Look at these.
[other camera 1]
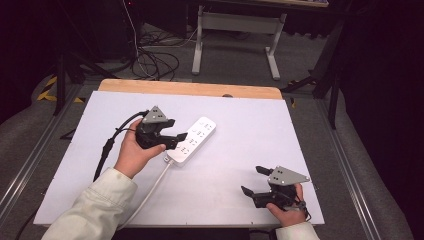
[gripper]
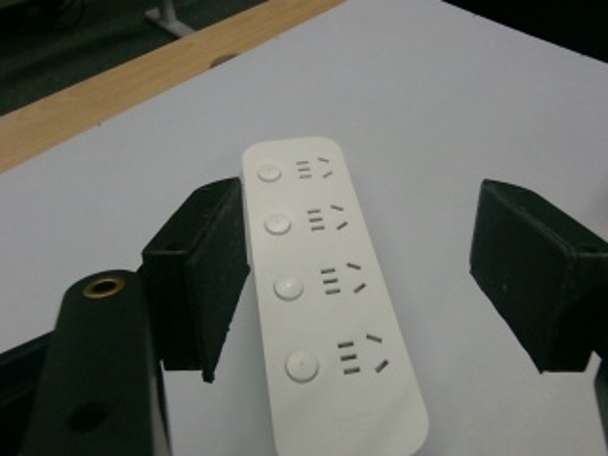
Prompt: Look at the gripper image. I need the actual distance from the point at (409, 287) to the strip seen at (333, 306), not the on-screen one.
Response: 6.4 centimetres.

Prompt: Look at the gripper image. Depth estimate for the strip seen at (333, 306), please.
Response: 20.9 centimetres.

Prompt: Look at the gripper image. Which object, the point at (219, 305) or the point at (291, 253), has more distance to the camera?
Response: The point at (291, 253).

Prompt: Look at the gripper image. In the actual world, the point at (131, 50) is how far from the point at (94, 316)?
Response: 195.9 centimetres.

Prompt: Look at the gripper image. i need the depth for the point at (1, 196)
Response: 29.9 centimetres.

